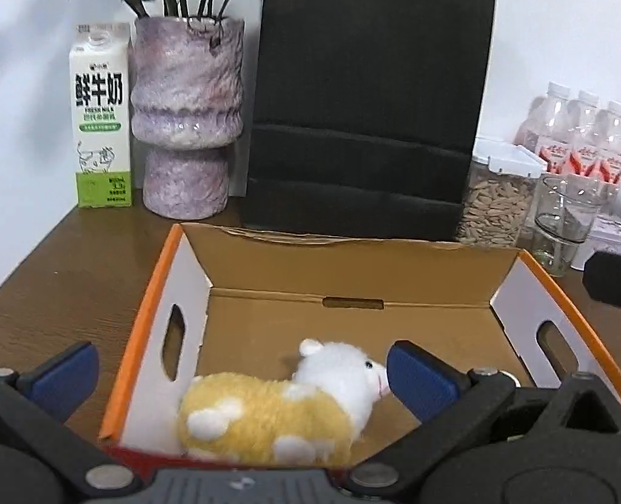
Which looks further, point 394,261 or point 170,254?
point 394,261

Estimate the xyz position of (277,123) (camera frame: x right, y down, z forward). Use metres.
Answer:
(-0.034, -0.140, 0.483)

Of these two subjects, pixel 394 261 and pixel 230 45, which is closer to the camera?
pixel 394 261

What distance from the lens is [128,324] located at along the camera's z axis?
1.182 ft

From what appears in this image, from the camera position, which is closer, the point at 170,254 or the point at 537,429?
the point at 537,429

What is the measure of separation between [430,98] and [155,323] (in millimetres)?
371

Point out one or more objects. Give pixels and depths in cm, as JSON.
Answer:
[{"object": "milk carton", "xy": [100, 119], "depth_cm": 48.4}, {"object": "open cardboard box", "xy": [344, 263], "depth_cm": 40.6}, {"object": "black paper bag", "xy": [370, 94], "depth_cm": 47.1}, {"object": "yellow-and-white plush sheep", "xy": [277, 416], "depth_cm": 23.3}]

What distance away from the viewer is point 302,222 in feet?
1.752

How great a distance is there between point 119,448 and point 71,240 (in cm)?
35.1

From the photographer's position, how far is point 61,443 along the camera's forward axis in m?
0.063

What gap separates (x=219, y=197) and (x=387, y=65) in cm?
25.5

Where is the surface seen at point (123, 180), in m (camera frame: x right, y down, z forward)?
(-0.233, -0.090, 0.530)

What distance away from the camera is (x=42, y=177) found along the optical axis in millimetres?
620

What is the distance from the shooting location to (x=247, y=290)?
412mm

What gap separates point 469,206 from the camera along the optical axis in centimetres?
54.0

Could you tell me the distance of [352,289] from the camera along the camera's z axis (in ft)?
1.382

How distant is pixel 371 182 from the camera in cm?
51.6

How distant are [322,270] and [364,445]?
172 mm
